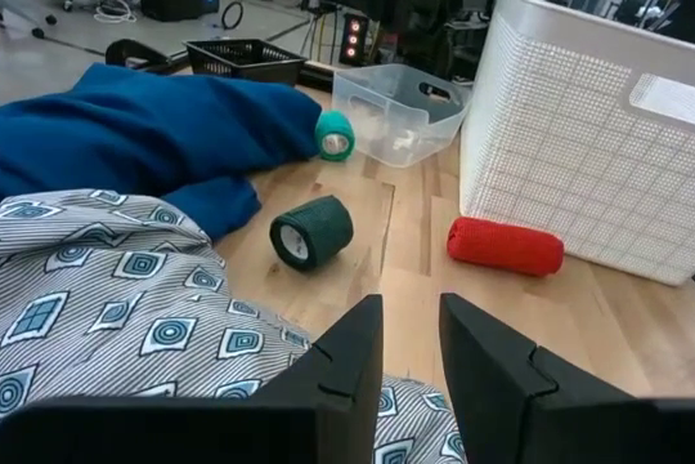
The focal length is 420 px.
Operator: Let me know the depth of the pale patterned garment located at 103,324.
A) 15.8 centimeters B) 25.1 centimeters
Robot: A)
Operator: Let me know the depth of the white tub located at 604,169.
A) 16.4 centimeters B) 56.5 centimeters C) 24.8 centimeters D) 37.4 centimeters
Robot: D)
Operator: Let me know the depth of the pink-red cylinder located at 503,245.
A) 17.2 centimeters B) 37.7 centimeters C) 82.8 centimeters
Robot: B)
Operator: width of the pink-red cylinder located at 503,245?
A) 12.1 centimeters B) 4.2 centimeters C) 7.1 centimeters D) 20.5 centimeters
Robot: B)
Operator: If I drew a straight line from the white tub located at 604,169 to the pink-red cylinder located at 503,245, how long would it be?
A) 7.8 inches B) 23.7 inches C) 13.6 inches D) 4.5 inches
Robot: D)
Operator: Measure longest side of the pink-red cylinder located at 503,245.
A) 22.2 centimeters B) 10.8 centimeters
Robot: B)
